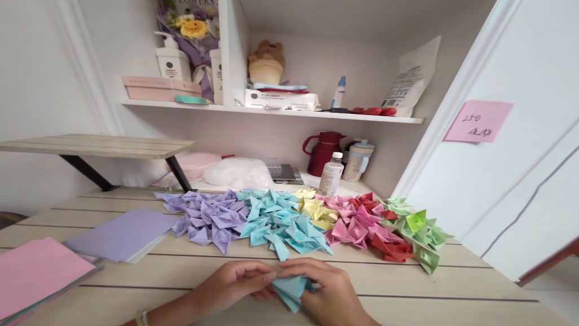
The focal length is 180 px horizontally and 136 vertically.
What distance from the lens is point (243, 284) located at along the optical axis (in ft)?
0.727

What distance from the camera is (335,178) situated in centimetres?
59.6

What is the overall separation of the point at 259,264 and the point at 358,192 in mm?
558

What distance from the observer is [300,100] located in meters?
0.660

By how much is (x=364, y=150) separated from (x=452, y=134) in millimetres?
262

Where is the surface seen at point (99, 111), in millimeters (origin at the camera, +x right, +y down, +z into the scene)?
(-488, -176, 443)

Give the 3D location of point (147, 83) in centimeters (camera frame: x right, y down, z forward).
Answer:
(-37.2, -27.6, 46.4)

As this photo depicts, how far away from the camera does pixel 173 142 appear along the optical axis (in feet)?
1.559

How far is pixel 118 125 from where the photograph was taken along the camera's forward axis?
46.9cm

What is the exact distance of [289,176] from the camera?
80.0cm

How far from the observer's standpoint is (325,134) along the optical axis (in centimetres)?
79.1

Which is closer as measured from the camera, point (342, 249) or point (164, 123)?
point (342, 249)

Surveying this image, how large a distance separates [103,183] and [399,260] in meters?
0.814

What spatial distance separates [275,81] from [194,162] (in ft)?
1.728

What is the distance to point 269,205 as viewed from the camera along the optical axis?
431 millimetres

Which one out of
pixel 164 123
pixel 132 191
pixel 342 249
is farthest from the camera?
pixel 164 123

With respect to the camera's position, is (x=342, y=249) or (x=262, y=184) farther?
(x=262, y=184)

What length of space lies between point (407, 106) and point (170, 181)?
0.776 meters

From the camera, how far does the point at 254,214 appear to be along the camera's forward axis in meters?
0.418

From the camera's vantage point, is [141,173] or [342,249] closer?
[342,249]

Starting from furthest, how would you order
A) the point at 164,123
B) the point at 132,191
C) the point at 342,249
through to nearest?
the point at 164,123, the point at 132,191, the point at 342,249

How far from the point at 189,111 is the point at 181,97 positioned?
0.427 meters

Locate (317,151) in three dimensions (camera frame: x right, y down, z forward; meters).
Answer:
(0.128, -0.071, 0.828)
